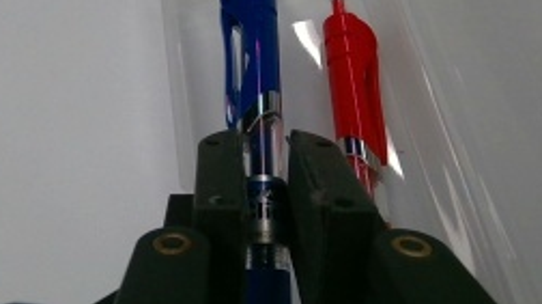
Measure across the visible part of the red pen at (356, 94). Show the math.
Physical span ≈ 1.4 cm
Endpoints: (332, 97), (379, 92)
Span in pixels = √((379 − 332)² + (97 − 92)²) = 47 px
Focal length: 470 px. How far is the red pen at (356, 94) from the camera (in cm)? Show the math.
Depth = focal length × physical span / span in pixels = 470 × 1.4 / 47 = 14.0 cm
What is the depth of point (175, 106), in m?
0.156
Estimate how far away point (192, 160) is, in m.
0.148
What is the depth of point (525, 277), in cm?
12.2
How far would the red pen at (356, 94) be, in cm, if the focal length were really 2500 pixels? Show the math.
Depth = focal length × physical span / span in pixels = 2500 × 1.4 / 47 = 74.5 cm
